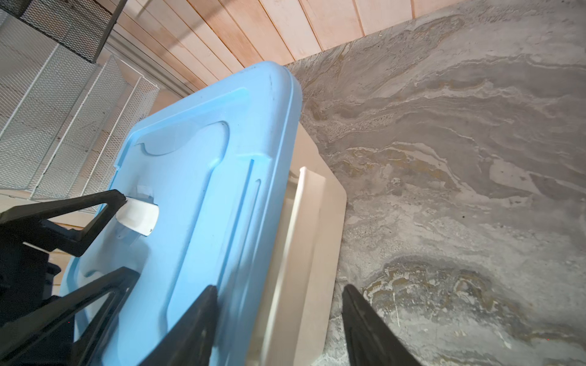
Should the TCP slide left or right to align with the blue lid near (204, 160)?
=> Left.
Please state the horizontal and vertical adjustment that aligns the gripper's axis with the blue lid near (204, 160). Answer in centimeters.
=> Left 5.2 cm and up 3.2 cm.
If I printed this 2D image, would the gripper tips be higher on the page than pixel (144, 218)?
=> No.
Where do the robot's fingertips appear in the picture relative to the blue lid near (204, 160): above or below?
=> Below.
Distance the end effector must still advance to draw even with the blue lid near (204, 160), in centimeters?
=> Roughly 7.7 cm.
